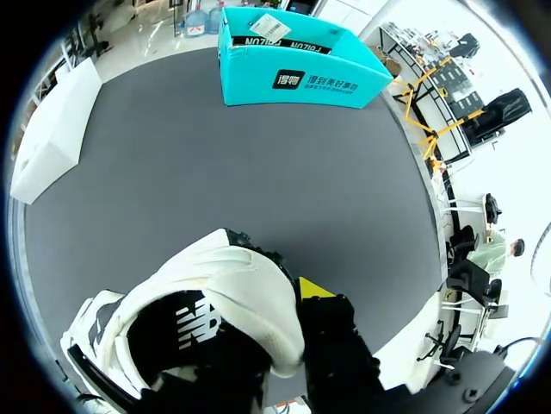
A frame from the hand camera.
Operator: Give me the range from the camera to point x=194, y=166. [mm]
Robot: 290
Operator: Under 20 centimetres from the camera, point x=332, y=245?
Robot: No.
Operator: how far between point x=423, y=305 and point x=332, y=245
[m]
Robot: 0.457
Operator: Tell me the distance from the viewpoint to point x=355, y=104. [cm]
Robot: 43.1
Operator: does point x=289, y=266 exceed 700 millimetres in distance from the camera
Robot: No.
